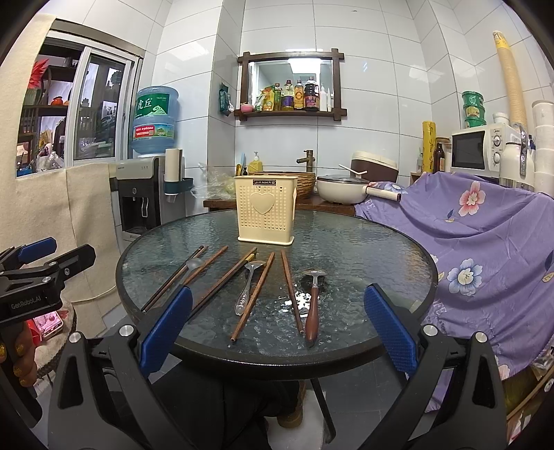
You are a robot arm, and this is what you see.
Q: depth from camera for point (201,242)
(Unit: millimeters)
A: around 501 mm
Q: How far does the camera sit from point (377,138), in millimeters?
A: around 1274 mm
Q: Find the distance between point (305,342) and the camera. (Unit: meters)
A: around 0.205 m
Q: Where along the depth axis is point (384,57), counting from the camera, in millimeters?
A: around 1075 mm
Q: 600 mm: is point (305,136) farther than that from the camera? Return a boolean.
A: true
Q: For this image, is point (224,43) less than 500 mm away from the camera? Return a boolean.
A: false
